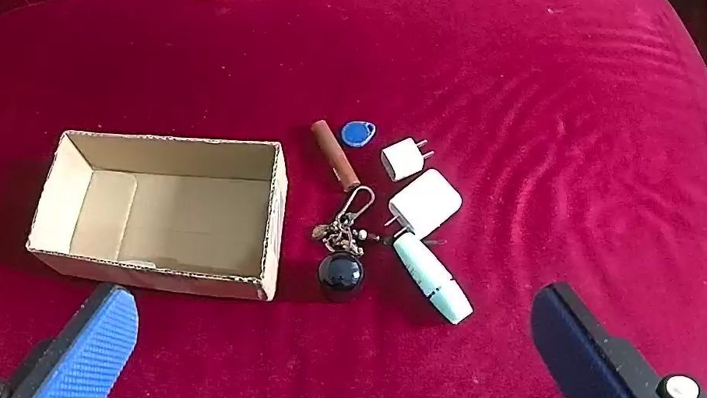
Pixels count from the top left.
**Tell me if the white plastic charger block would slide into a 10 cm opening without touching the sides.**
yes

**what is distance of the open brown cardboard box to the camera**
42.3 cm

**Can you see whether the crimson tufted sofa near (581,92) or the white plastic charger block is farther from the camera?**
the crimson tufted sofa

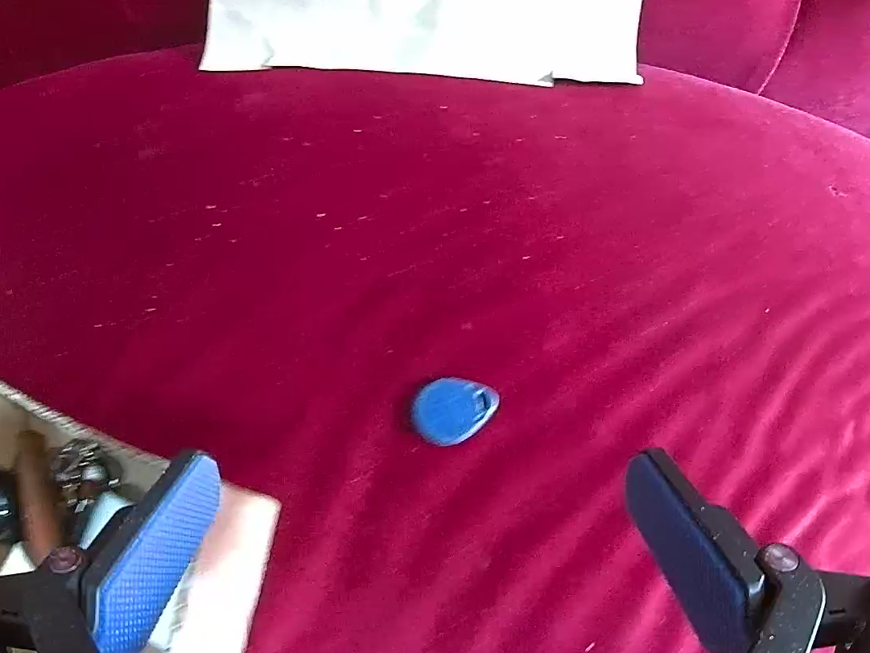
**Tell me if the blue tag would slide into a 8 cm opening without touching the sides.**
yes

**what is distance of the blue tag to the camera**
19.8 cm

